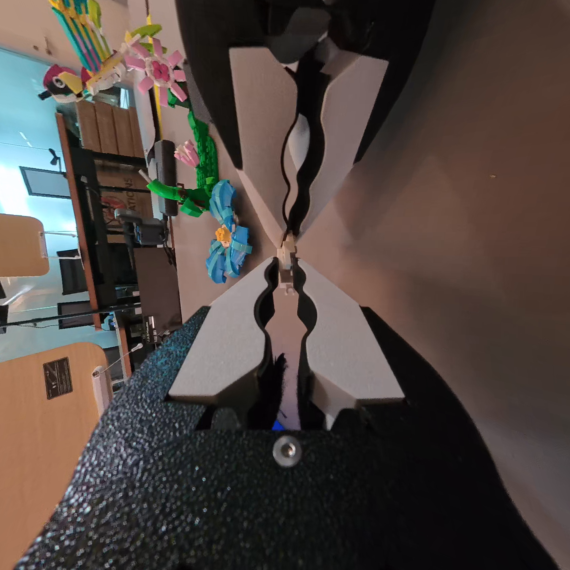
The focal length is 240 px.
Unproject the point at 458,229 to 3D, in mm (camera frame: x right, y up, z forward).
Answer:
(84, 27, 116)

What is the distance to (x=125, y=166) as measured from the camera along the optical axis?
3410mm

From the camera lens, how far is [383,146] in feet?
0.46

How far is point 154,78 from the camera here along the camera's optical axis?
26.2 centimetres

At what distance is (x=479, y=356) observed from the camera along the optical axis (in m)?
0.12

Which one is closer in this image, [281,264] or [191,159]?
[281,264]

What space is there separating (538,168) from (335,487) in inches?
5.17

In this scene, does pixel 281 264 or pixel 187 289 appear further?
pixel 187 289

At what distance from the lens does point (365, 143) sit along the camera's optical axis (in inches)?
4.61

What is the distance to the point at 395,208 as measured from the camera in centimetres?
13.8

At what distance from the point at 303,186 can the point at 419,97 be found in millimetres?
72

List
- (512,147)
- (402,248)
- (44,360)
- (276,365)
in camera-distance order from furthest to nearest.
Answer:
(44,360) > (276,365) > (402,248) > (512,147)

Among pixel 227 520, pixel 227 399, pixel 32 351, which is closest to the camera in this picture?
pixel 227 520

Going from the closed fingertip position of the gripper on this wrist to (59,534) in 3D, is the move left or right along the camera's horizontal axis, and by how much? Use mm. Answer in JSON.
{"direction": "left", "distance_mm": 40}

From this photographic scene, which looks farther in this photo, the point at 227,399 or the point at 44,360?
the point at 44,360

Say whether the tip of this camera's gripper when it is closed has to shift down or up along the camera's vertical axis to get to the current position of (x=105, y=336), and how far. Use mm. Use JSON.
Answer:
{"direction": "down", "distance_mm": 684}

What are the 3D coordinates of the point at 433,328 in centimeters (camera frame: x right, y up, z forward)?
(8.1, -2.4, 13.1)

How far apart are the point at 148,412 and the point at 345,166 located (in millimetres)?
130

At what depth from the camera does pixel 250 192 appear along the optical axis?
12.2 centimetres

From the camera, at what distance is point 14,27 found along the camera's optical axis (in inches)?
99.28

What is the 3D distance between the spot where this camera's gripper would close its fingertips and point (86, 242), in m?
1.71

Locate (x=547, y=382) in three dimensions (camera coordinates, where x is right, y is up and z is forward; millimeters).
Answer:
(109, -40, 99)

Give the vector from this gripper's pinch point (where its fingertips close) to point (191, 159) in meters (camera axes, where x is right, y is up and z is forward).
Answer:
(-0.115, 0.139, 0.142)

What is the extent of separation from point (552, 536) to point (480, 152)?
17.0 cm

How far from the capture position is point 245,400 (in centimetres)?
7.1

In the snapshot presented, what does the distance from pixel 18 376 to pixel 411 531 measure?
0.68 metres

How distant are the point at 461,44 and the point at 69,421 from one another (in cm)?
69.3
